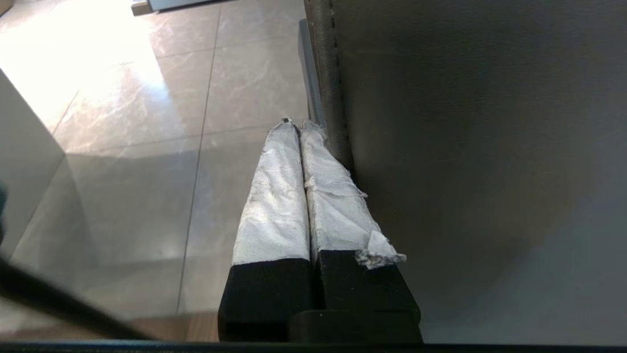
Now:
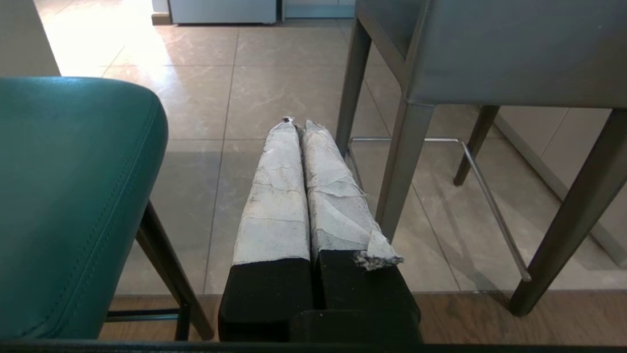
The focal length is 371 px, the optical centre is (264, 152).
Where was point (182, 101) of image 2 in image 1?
[161, 97]
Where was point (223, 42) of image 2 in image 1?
[204, 23]
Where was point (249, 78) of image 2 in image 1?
[230, 61]
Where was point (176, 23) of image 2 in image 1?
[157, 9]
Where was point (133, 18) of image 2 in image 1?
[115, 11]
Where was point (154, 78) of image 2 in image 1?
[134, 76]
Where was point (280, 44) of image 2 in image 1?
[263, 16]
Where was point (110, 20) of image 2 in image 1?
[92, 17]
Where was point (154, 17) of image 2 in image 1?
[133, 7]
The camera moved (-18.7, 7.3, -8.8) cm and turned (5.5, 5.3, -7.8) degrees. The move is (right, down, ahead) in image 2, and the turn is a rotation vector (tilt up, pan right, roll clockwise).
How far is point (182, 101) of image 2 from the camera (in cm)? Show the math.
In image 1: (161, 97)
Lens distortion: small
Without the rotation = (161, 97) rotated by (-5.5, -5.3, 7.8) degrees = (131, 116)
Disparity in x = 131 - 182 = -51 px
Pixels from centre = 131 - 264 = -133 px
Depth = (focal length * move right - pixels from centre * move ahead) / disparity = (371 * (-18.7) - (-133) * (-8.8)) / (-51) = (-6937.7 - 1170.4) / (-51) = -8108.1 / (-51) = 159.0 cm
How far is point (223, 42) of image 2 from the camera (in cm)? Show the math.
In image 1: (204, 23)
Lens distortion: small
Without the rotation = (204, 23) rotated by (-5.5, -5.3, 7.8) degrees = (186, 51)
Disparity in x = 186 - 223 = -37 px
Pixels from centre = 186 - 264 = -78 px
Depth = (focal length * move right - pixels from centre * move ahead) / disparity = (371 * (-18.7) - (-78) * (-8.8)) / (-37) = (-6937.7 - 686.4) / (-37) = -7624.1 / (-37) = 206.1 cm
